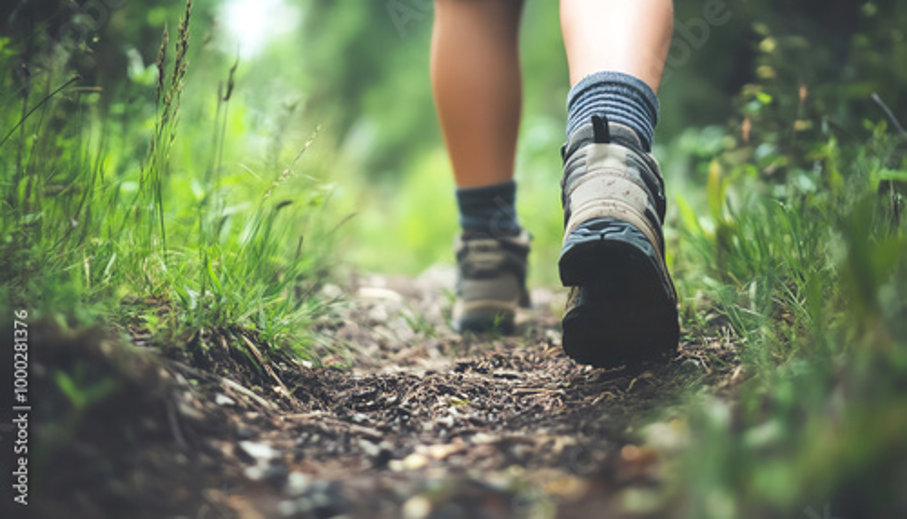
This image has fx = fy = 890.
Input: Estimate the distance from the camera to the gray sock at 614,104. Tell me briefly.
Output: It's roughly 83.2 cm from the lens.
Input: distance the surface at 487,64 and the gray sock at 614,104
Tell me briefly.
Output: Approximately 31.7 cm.
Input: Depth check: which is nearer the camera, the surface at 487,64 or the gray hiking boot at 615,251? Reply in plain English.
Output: The gray hiking boot at 615,251, by the look of it.
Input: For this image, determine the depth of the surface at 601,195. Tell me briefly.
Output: Maybe 79.1 cm.
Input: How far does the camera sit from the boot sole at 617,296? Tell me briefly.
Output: 78.3 cm, roughly.
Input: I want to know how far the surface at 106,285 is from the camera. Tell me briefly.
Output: Roughly 81.3 cm.
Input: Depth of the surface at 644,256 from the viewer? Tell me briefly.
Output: 75.6 cm from the camera.
